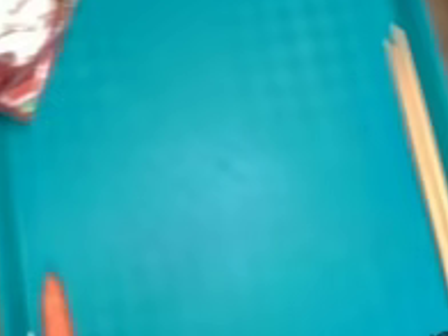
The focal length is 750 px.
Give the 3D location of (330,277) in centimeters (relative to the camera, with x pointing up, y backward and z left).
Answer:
(-6.7, -49.2, -6.3)

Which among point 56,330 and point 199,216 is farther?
point 199,216

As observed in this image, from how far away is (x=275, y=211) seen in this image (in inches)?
19.52

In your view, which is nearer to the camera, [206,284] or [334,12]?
[206,284]

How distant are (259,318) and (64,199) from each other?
14.2 centimetres

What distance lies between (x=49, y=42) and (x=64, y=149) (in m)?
0.072

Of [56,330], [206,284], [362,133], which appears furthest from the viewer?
[362,133]

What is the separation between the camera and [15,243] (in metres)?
0.468

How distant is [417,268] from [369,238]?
3.3 cm

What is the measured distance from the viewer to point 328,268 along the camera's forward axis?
1.617ft

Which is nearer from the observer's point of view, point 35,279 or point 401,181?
point 35,279

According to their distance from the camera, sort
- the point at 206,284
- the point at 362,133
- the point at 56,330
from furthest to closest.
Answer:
the point at 362,133 > the point at 206,284 > the point at 56,330

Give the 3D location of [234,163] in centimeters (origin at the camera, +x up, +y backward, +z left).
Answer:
(0.3, -49.8, -0.5)

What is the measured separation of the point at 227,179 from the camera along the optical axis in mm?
496

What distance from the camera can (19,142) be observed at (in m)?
0.482

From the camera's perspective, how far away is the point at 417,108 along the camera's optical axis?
51.8cm

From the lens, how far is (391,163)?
51.2cm

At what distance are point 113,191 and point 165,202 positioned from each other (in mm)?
35

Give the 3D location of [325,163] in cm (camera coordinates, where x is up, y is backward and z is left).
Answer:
(0.4, -50.6, -6.3)

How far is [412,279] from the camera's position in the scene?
49.9cm

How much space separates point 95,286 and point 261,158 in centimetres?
13.6

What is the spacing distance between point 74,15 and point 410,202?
0.252 metres

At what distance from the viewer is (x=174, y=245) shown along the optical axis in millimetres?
483
